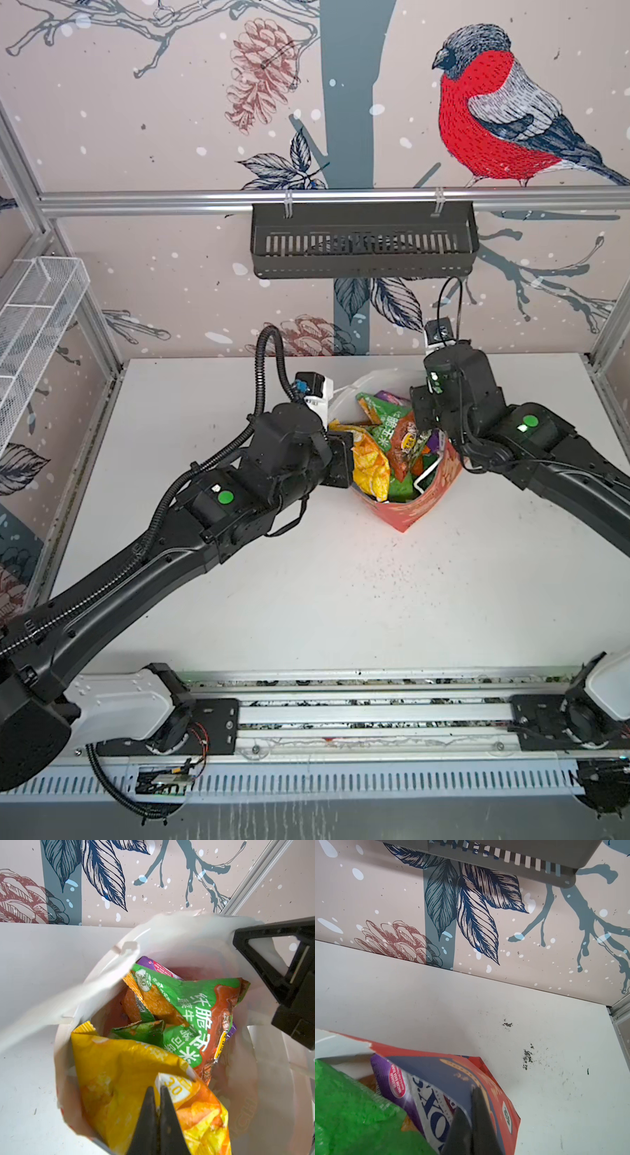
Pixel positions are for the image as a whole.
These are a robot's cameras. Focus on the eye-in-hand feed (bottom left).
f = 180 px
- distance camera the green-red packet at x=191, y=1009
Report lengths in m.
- I'd say 0.152 metres.
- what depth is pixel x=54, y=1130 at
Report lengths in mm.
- The camera is 287 millimetres from pixel x=54, y=1130.
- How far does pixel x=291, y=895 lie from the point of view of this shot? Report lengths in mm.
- Roughly 554 millimetres.
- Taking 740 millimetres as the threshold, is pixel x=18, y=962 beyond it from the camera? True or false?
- false
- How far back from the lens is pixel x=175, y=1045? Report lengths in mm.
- Its depth is about 143 millimetres.
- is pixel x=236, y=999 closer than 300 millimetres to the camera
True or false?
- true
